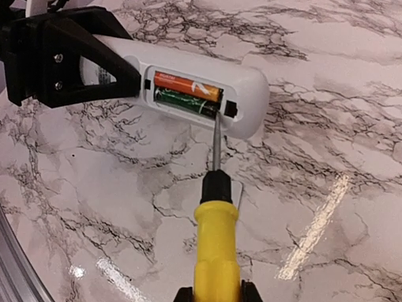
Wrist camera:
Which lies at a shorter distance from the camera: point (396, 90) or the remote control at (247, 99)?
the remote control at (247, 99)
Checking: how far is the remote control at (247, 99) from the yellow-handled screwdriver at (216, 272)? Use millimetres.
95 mm
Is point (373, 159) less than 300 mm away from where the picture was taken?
yes
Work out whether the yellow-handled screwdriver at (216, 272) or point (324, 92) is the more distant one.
point (324, 92)
